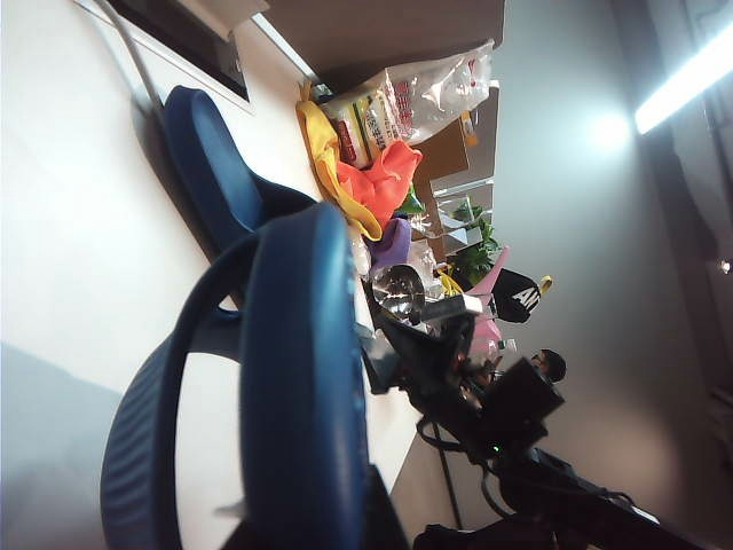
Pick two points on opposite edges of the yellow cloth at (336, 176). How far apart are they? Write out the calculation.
Real size ≈ 23.1 cm
Opposite edges: (300, 101), (365, 235)
Apparent size = sqrt((365 - 300)^2 + (235 - 101)^2) = 149 px
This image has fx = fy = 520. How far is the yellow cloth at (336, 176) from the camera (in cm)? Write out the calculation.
Depth = focal length * real size / apparent size = 520 * 23.1 / 149 = 80.6 cm
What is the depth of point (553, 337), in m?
4.306
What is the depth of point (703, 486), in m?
4.305
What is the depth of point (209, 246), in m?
0.452
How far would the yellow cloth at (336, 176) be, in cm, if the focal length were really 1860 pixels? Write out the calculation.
Depth = focal length * real size / apparent size = 1860 * 23.1 / 149 = 288.4 cm
